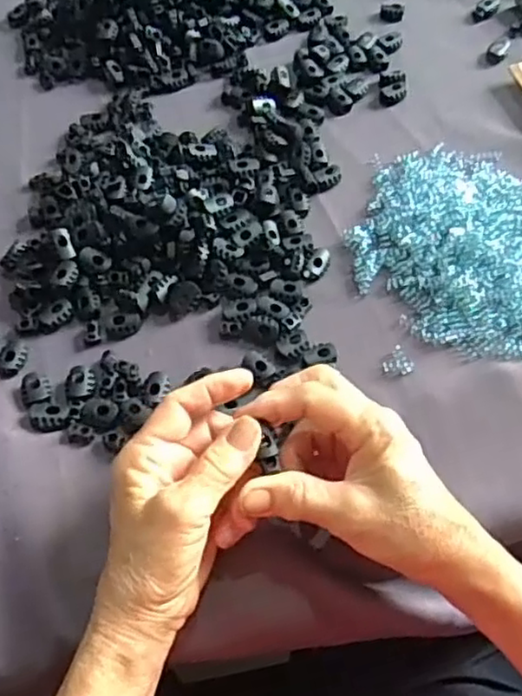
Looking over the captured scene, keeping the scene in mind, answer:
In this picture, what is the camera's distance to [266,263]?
0.445 metres

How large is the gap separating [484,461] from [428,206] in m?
0.183

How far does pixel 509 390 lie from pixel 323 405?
13.6 centimetres

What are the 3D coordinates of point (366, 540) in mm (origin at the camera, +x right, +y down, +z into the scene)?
(49, 89, 308)

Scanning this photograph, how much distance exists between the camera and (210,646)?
0.350 meters

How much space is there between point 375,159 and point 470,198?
0.085 metres

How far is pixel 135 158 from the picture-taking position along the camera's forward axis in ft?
1.598

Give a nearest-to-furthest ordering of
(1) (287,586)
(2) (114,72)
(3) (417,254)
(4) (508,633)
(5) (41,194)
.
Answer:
(4) (508,633)
(1) (287,586)
(3) (417,254)
(5) (41,194)
(2) (114,72)

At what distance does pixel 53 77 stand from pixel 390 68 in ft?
0.924

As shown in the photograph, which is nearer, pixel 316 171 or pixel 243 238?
pixel 243 238

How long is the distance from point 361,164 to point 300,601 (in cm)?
31.8

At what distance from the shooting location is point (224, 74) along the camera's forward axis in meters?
0.560

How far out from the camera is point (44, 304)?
1.423 ft

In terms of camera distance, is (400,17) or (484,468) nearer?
(484,468)

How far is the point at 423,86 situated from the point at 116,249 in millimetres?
296

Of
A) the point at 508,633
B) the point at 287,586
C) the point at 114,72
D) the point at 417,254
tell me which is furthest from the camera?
the point at 114,72

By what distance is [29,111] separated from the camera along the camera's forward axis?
541mm

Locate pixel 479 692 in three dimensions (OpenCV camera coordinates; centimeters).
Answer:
(13.1, 20.6, 39.7)

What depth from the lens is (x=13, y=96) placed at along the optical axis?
550 mm

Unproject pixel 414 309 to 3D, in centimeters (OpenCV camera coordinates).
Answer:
(10.0, -2.5, 43.2)

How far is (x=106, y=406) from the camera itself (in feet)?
1.301

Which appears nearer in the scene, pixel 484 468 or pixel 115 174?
pixel 484 468

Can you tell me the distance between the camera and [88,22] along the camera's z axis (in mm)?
559
